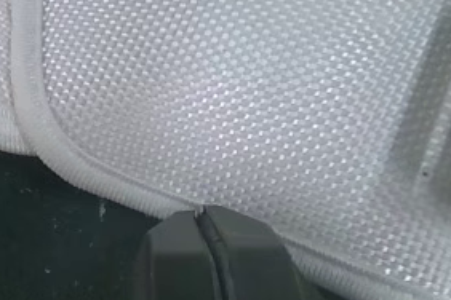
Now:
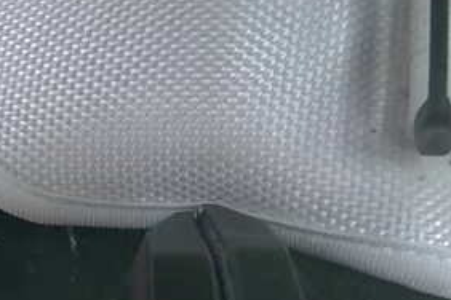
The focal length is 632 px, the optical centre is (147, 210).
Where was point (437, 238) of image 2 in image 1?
moved
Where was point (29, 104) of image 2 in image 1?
moved
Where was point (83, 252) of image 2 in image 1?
moved
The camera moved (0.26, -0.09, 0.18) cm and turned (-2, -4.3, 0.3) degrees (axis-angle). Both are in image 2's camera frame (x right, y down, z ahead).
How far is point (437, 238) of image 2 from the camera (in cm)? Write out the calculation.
Same point in image 1: it moved, so can't triangulate
Depth ≈ 8.9 cm
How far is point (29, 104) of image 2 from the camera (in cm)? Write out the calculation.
Same point in image 1: it moved, so can't triangulate
Depth ≈ 10.4 cm
